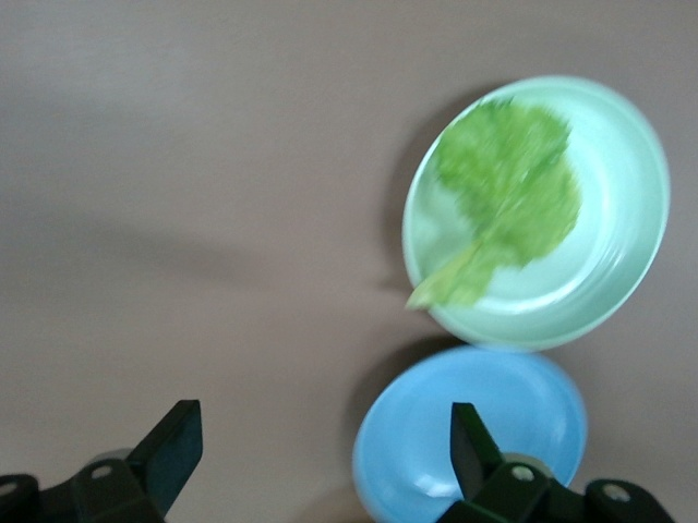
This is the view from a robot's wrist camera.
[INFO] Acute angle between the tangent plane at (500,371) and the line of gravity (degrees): 82°
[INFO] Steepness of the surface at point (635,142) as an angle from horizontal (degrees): 30°
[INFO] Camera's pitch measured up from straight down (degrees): 15°
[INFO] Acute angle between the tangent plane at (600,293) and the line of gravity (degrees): 56°
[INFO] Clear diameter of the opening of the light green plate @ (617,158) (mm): 190 millimeters
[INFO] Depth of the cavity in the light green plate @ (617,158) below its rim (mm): 18 millimeters
